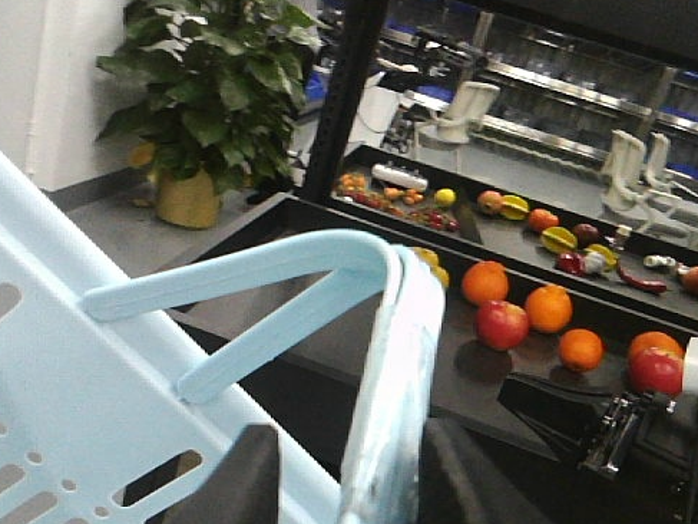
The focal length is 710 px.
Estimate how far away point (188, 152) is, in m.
2.91
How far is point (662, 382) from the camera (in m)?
1.20
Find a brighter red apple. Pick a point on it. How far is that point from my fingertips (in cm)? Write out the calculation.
Where the fingertips would meet: at (353, 470), depth ≈ 12.0 cm
Brighter red apple: at (500, 322), depth ≈ 121.9 cm
Ahead = object depth - fingertip depth = 121.9 - 12.0 = 109.9 cm
Right of the fingertips ≈ 25.6 cm
Down from the fingertips ≈ 2.0 cm
Distance = √(ahead² + right² + down²) = √(109.9² + 25.6² + 2.0²) = 112.9 cm
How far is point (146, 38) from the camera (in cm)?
279.1
